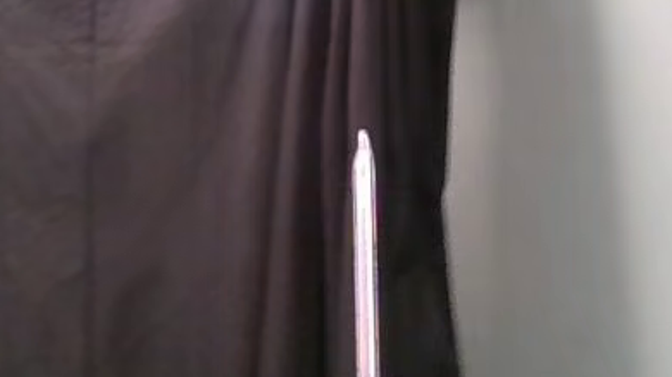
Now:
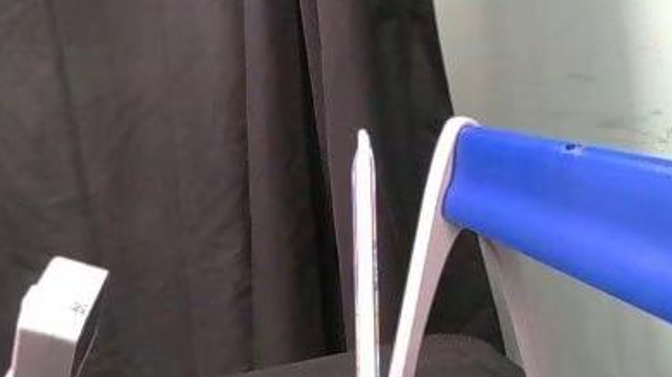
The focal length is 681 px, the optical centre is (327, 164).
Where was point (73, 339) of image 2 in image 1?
out of view
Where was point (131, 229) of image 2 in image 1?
out of view
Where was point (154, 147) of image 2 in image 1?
[165, 355]
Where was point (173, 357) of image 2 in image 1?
out of view
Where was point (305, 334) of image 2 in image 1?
out of view
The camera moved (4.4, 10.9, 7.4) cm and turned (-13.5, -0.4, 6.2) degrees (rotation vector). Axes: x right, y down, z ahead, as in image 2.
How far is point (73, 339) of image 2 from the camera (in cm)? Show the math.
In image 1: out of view, so can't triangulate
Depth: about 25.4 cm
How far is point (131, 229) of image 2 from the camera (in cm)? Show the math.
In image 1: out of view, so can't triangulate
Depth: about 120.5 cm
